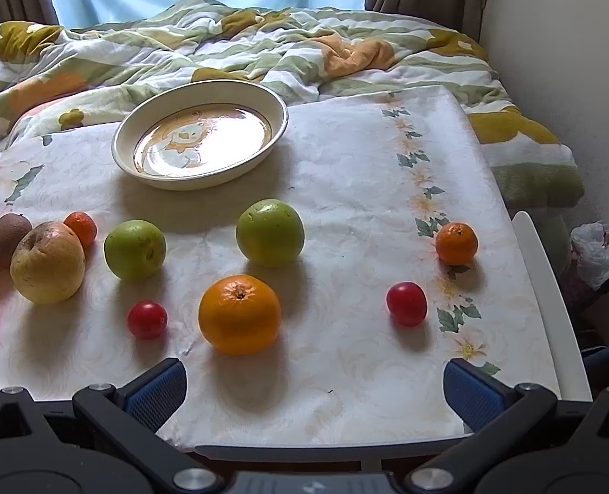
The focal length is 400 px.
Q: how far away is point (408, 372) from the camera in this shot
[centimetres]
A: Approximately 27.1 cm.
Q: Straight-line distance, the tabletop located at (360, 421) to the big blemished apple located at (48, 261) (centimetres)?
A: ~26.2 cm
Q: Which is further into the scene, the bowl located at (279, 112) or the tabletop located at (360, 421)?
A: Probably the bowl.
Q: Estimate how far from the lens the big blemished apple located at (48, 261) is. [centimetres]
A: The big blemished apple located at (48, 261) sits about 27.2 cm away.
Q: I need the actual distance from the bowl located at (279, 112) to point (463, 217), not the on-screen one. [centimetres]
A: Just about 22.6 cm.
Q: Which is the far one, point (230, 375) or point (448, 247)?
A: It's point (448, 247).
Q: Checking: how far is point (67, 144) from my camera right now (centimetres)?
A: That's 46.1 cm.
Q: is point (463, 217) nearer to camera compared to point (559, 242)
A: Yep
